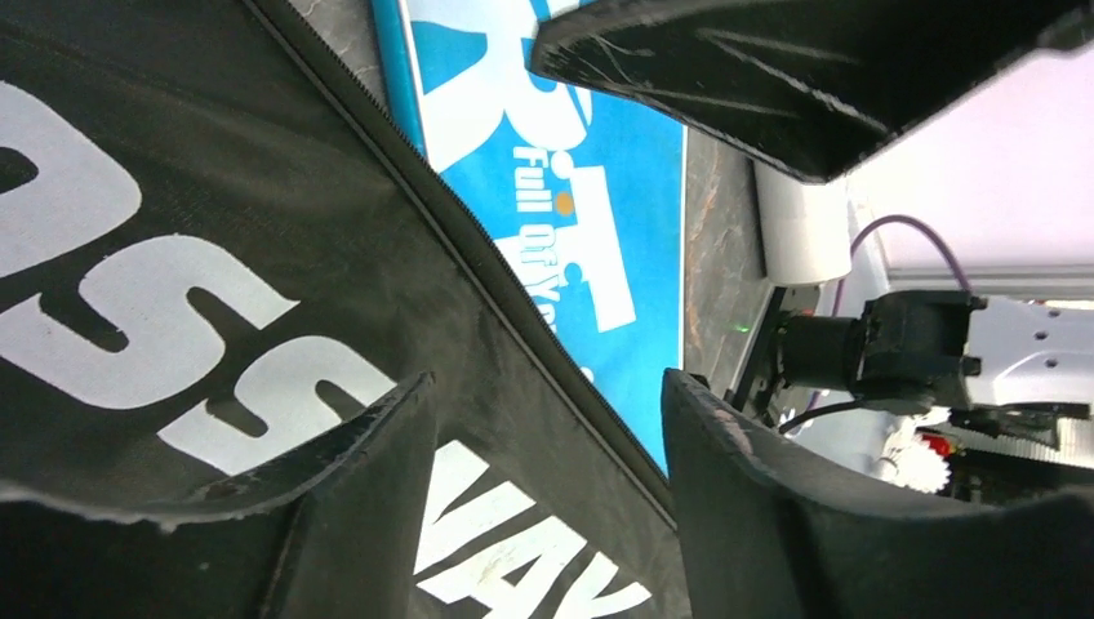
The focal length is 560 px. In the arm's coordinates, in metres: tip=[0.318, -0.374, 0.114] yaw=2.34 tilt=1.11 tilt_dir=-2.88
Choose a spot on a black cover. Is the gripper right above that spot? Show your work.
Black cover: at (267, 270)
Spot straight below the gripper: (428, 368)
Offset right in the image ≈ -0.051 m
Offset up in the image ≈ 0.032 m
Image right, in the arm's axes = (cos(yaw), sin(yaw)) = (cos(2.34), sin(2.34)) = (-0.696, 0.718)
Image up, in the arm's axes = (-sin(yaw), cos(yaw)) = (-0.718, -0.696)
Move = offset right · image right + offset up · image up = -0.051 · (-0.696, 0.718) + 0.032 · (-0.718, -0.696) = (0.013, -0.059) m
New position = tip + move = (0.318, -0.374) + (0.013, -0.059) = (0.331, -0.433) m
Distance to move = √(0.013² + (-0.059)²) = 0.060 m
Lined up (within 0.02 m)? 0.060 ≥ 0.02, so no
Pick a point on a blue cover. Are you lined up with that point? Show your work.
Blue cover: at (560, 157)
Spot straight below the gripper: (428, 368)
Offset right in the image ≈ 0.088 m
Offset up in the image ≈ 0.095 m
Image right, in the arm's axes = (cos(yaw), sin(yaw)) = (cos(2.34), sin(2.34)) = (-0.696, 0.718)
Image up, in the arm's axes = (-sin(yaw), cos(yaw)) = (-0.718, -0.696)
Move = offset right · image right + offset up · image up = 0.088 · (-0.696, 0.718) + 0.095 · (-0.718, -0.696) = (-0.129, -0.003) m
New position = tip + move = (0.318, -0.374) + (-0.129, -0.003) = (0.189, -0.377) m
Distance to move = √((-0.129)² + (-0.003)²) = 0.129 m
Lined up (within 0.02 m)? 0.129 ≥ 0.02, so no
